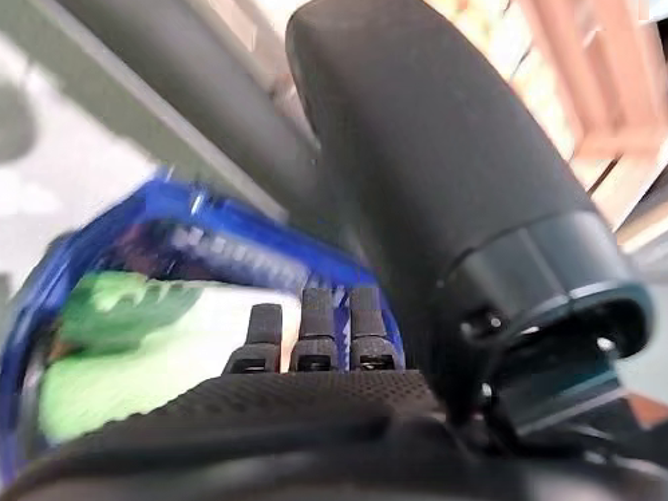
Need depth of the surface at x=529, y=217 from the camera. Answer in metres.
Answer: approx. 0.055 m
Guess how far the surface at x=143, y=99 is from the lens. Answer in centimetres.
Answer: approx. 67.3 cm
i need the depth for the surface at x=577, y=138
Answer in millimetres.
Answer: approx. 614 mm
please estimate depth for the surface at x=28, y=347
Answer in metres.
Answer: approx. 0.288 m
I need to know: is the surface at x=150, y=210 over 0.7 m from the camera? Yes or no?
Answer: no
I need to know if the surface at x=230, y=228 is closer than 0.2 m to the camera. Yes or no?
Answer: no
